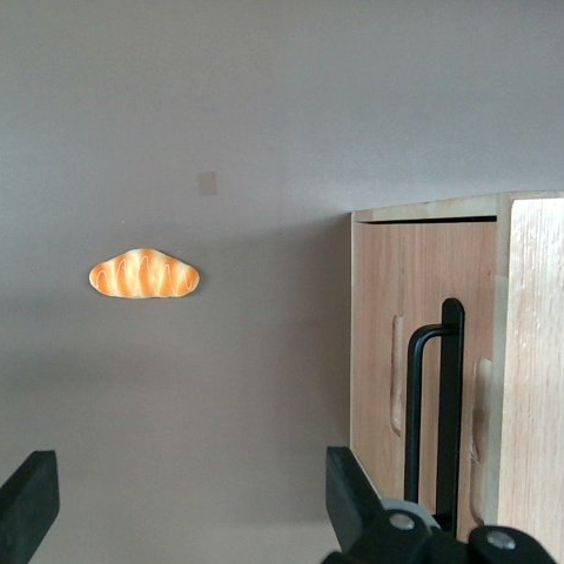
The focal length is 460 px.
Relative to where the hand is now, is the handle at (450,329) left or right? Right
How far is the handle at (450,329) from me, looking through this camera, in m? 0.34 m
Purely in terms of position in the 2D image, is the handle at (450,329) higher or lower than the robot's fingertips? Higher
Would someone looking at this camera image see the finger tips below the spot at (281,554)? No
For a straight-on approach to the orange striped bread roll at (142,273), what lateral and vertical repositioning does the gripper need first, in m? 0.08 m left, 0.01 m up
